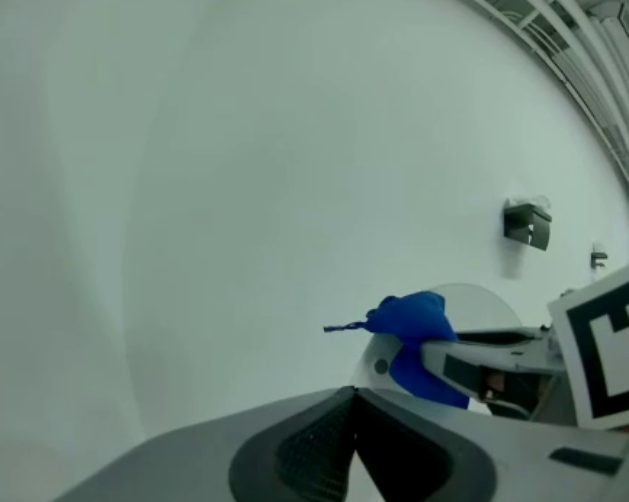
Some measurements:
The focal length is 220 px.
camera-to-spot at 350,308 distance ... 47.7cm.
nearest pick (the spot at 532,166, the spot at 417,234) ... The spot at 417,234.
farther from lens, the spot at 423,357 or the spot at 360,163 ... The spot at 360,163.
deeper object, the spot at 183,173 vs the spot at 420,346 ... The spot at 183,173.
distance from the spot at 423,357 to the spot at 420,346 ... 1.1cm.
estimated 3D distance, the spot at 532,166 to the spot at 350,308 ... 99.6cm.
distance from the spot at 417,234 to the spot at 360,163 ... 22.7cm.
